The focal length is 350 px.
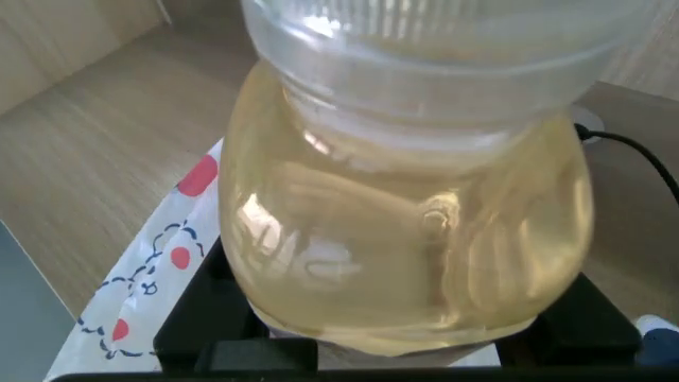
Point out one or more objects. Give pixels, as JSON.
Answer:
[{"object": "black cable", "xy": [645, 152]}, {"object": "bottle", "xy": [413, 233]}]

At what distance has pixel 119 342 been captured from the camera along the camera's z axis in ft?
0.472

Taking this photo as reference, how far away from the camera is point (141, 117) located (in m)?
0.467

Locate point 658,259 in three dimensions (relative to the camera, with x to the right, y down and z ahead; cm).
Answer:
(23.8, 5.2, 26.3)

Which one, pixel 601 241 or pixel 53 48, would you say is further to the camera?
pixel 53 48

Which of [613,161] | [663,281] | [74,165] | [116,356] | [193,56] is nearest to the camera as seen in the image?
[116,356]

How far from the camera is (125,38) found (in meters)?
0.536

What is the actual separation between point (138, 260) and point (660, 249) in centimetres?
35.8

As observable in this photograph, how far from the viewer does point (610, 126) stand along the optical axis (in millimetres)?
351

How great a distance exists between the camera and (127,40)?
0.540 metres

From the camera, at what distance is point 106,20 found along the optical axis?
50.8 cm

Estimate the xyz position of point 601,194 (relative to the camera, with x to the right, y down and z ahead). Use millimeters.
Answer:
(226, 4, 303)

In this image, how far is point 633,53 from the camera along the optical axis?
350 millimetres

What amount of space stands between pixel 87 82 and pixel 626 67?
703 mm

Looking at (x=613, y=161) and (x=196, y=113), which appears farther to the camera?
(x=196, y=113)

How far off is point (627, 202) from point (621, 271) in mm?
70

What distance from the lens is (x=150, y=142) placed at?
0.433m

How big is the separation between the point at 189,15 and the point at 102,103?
20.7cm
